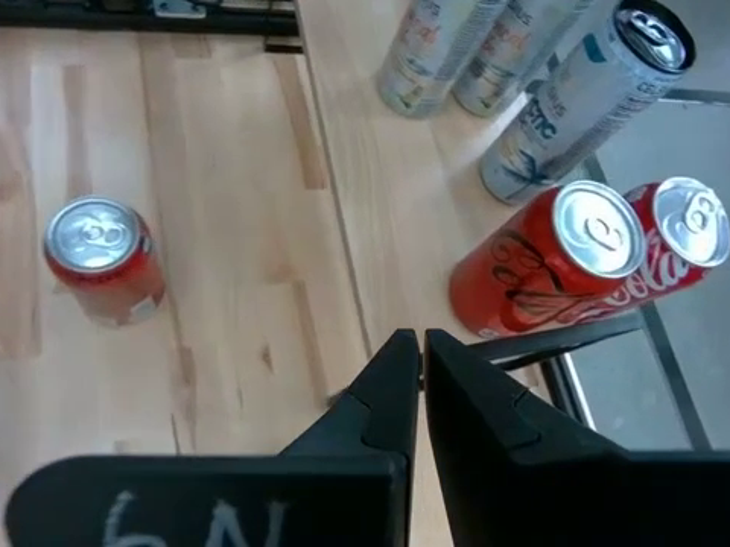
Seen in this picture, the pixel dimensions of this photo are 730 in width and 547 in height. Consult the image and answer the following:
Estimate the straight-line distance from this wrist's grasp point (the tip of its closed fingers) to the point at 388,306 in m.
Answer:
0.223

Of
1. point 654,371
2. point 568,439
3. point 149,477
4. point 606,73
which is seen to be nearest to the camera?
point 149,477

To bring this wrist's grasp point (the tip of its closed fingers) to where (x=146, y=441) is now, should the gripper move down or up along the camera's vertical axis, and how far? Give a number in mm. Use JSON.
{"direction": "down", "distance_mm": 116}

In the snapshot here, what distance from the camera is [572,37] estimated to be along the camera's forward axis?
0.358 metres

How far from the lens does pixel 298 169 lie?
0.519 metres

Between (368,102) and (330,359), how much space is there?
0.749ft

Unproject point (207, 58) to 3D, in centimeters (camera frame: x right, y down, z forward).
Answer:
(-17.0, -23.3, 53.5)

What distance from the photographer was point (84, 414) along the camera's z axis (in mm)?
392

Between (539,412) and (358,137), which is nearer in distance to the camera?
(539,412)

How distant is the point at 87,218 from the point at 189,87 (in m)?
0.251

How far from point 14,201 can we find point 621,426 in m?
1.574

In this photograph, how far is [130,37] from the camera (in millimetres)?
518

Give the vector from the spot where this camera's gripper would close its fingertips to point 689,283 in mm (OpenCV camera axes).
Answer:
(166, -12, 157)

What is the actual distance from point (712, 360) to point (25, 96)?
1.964 metres

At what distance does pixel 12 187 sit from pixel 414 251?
0.356 metres

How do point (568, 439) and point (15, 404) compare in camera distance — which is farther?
point (15, 404)

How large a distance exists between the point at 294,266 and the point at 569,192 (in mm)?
292

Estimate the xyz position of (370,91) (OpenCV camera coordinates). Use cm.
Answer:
(0.4, -14.6, 39.4)

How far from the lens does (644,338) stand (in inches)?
62.84

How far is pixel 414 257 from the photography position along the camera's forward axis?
13.81 inches

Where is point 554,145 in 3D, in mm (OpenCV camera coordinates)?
(123, -84, 317)

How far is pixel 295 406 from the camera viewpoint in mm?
437

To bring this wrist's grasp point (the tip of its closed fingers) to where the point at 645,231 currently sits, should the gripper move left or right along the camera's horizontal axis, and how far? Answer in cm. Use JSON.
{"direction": "right", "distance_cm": 13.7}

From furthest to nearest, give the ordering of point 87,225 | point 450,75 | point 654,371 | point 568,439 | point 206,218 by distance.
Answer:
1. point 654,371
2. point 206,218
3. point 450,75
4. point 87,225
5. point 568,439

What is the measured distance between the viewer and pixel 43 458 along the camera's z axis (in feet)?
1.229

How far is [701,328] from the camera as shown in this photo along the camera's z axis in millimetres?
1675

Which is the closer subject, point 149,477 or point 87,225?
point 149,477
